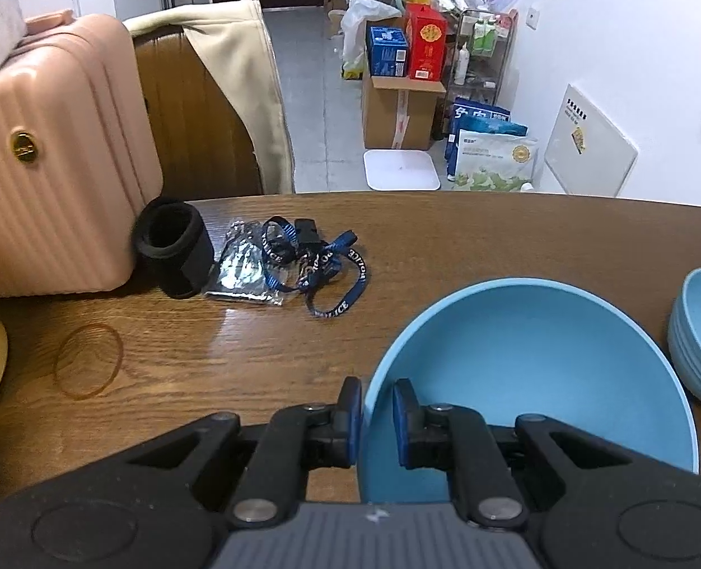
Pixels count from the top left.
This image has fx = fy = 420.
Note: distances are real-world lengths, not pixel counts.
Between the point at (47, 305) and the point at (310, 28), the distance is 364 cm.
The vector from the point at (398, 17) to the point at (584, 244) has a length of 180 cm.
From the lens, the point at (398, 17) is about 172 cm away.
From the lens, the point at (584, 244) is about 42 cm away.
